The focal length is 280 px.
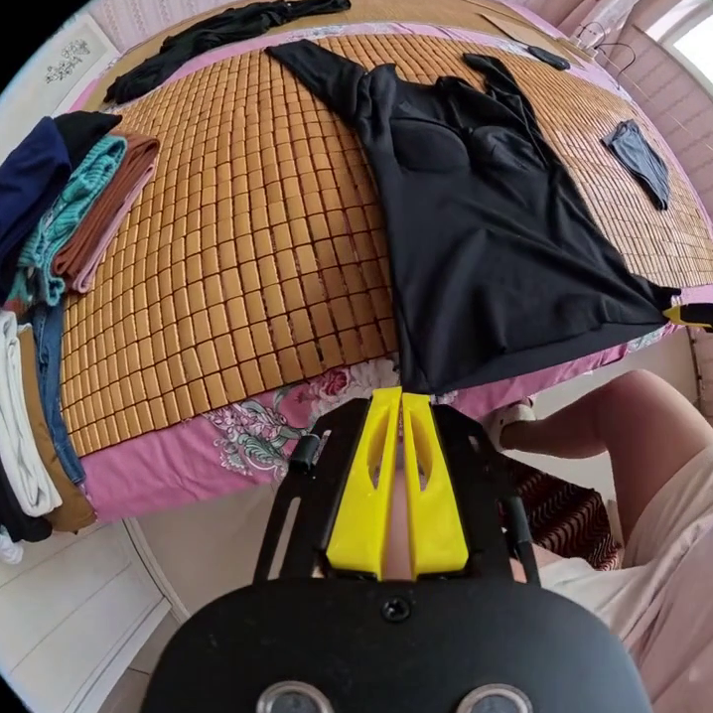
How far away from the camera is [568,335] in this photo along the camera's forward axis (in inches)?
13.63

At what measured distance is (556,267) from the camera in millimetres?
378

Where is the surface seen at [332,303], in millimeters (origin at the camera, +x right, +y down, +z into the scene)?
(-34, -72, 379)

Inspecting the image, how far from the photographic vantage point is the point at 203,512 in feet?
3.129

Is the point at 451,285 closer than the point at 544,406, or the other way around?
the point at 451,285

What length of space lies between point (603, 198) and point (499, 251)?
1.334ft

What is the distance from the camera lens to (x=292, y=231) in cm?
39.3

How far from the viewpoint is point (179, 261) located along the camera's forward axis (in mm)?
391

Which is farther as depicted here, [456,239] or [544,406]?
[544,406]

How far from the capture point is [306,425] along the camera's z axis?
0.363 m

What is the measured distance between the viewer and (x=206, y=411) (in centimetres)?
36.1

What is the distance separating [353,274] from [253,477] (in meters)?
0.319

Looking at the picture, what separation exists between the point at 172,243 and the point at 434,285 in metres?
0.421

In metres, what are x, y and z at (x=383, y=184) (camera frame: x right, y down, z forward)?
(0.032, -0.261, 0.383)

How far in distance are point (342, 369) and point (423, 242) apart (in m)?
0.216

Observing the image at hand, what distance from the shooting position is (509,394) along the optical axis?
386 millimetres

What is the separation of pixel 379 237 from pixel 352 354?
17.9cm

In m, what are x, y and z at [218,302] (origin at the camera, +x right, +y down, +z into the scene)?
(-0.198, -0.080, 0.381)

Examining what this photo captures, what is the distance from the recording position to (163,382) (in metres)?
0.368

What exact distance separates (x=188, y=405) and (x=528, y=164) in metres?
0.718

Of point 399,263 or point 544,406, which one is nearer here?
point 399,263
